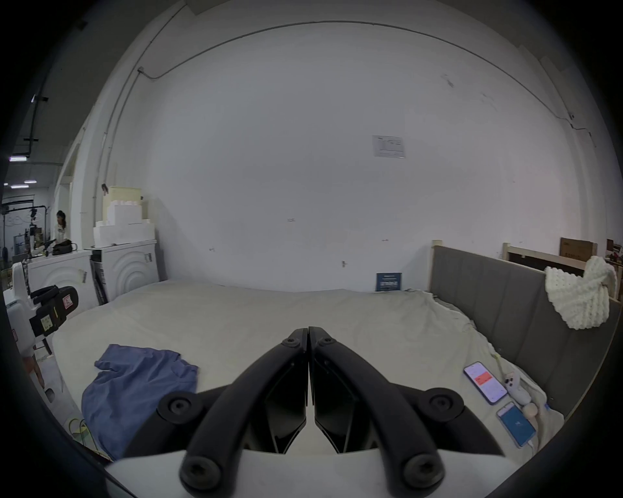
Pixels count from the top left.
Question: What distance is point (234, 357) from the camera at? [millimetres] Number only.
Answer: 501

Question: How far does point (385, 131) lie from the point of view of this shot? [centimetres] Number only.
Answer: 103.8

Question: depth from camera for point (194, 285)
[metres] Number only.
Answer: 1.161

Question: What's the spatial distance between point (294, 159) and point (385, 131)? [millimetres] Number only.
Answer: 671

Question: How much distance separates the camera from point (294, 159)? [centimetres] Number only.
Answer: 113.8

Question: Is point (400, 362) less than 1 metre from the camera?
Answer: yes

